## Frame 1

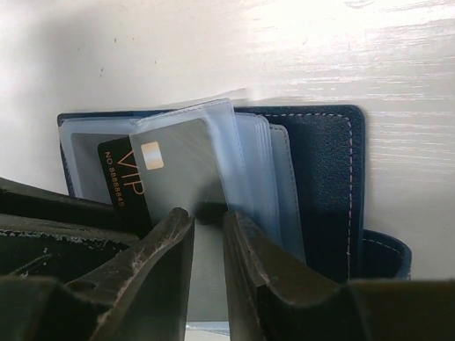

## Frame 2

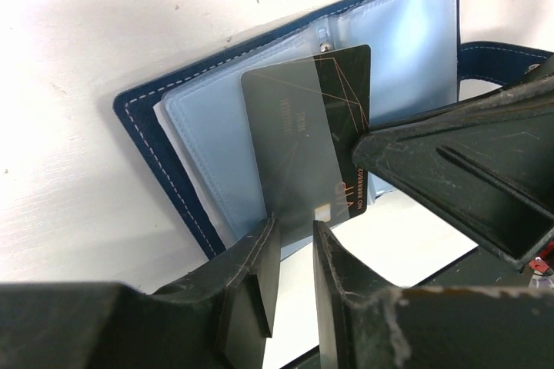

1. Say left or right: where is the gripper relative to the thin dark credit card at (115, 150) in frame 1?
right
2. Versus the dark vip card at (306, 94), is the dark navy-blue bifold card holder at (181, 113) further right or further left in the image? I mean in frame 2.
left
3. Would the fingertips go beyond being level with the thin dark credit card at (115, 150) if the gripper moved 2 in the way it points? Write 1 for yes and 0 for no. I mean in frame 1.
1
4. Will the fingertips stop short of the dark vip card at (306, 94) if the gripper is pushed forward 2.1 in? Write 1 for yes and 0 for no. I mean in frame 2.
0
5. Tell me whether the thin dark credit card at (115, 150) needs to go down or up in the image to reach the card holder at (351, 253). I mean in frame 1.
down
